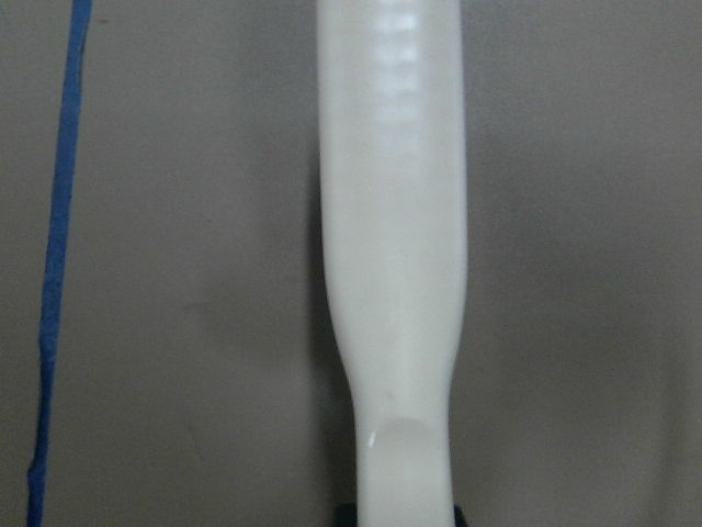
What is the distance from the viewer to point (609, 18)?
0.782 ft

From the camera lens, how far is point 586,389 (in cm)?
23.7

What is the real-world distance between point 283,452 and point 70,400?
0.108 meters

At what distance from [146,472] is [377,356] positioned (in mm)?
173

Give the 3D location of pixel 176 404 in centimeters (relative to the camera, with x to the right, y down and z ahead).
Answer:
(-8.5, 6.9, 24.5)

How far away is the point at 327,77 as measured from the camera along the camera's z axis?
0.142 meters

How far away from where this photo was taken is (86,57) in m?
0.250

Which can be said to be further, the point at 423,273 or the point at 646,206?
the point at 646,206

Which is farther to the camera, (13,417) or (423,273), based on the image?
(13,417)

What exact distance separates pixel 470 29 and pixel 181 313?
7.64 inches

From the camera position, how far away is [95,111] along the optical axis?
0.817ft

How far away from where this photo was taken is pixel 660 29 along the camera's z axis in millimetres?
237

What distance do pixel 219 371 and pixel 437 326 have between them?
0.144m

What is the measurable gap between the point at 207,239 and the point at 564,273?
17.0cm

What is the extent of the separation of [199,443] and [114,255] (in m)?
0.100

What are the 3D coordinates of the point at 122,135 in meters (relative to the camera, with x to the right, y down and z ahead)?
(-0.113, -0.062, 0.248)

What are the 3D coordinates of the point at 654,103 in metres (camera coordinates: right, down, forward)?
(0.141, -0.074, 0.237)

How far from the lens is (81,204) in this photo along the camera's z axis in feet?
0.817

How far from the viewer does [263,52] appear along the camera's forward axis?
0.805ft

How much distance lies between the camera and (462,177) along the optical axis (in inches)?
5.68
